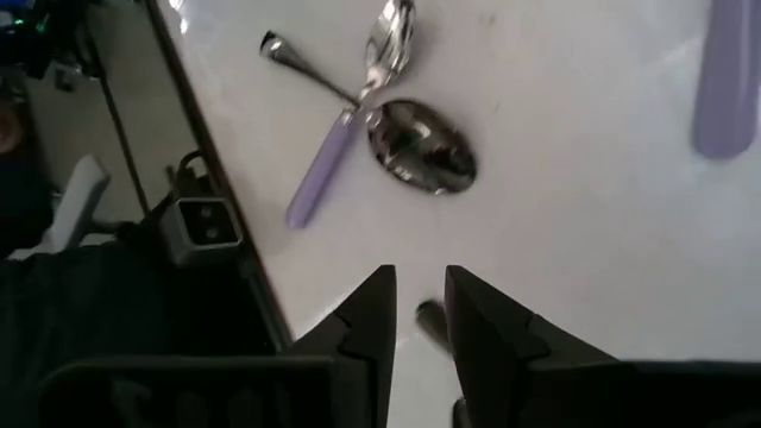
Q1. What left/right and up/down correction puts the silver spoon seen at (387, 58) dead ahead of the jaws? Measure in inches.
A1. left: 0.4 inches, up: 2.5 inches

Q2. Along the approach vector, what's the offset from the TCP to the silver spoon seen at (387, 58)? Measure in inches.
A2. 5.7 inches

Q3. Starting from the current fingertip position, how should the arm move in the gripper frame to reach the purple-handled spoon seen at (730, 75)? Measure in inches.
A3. right: 4.9 inches, up: 2.2 inches, forward: 2.5 inches

